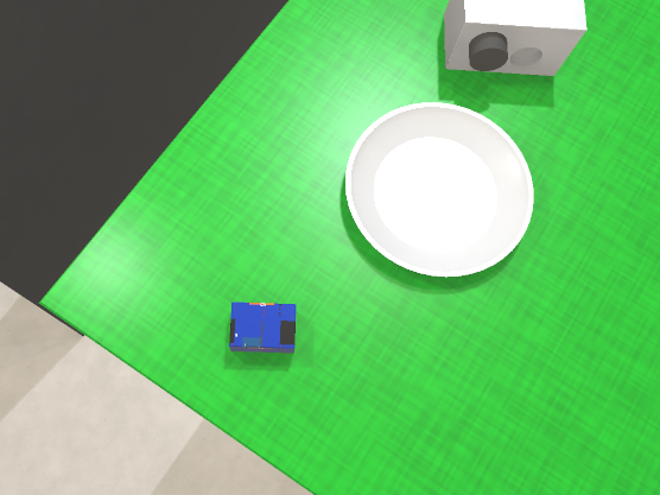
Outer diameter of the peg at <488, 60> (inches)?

1.4 inches

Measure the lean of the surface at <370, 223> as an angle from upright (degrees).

57 degrees

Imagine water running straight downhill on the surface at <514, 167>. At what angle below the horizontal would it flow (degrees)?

37 degrees

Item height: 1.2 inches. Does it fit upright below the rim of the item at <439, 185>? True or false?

false

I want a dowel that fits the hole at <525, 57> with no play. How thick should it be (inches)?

1.2 inches

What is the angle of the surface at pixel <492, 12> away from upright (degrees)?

90 degrees

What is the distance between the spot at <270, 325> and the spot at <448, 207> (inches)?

8.4 inches

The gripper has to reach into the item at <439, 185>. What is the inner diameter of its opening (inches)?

6.8 inches

